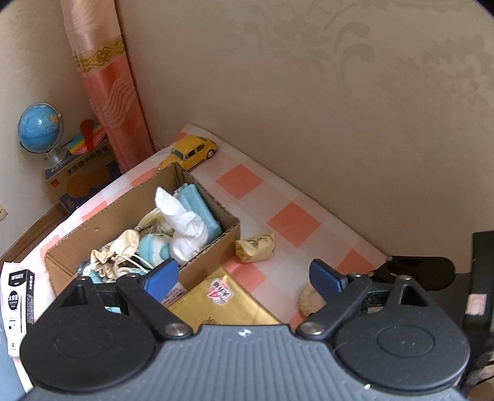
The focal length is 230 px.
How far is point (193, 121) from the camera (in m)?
0.490
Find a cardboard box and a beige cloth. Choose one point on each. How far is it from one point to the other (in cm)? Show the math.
Cardboard box: at (120, 216), depth ≈ 27.8 cm
Beige cloth: at (258, 248), depth ≈ 26.4 cm
Offset in the image plane ≈ 18.6 cm
Depth offset = 27.8 - 26.4 = 1.4 cm
Straight-line distance = √(offset in the image plane² + depth offset²) = √(18.6² + 1.4²) = 18.7 cm
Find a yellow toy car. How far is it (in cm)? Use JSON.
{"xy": [193, 149], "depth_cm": 36.9}
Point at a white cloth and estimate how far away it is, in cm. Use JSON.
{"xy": [189, 238], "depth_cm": 23.6}
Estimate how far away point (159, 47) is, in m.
0.404
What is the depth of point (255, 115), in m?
0.335
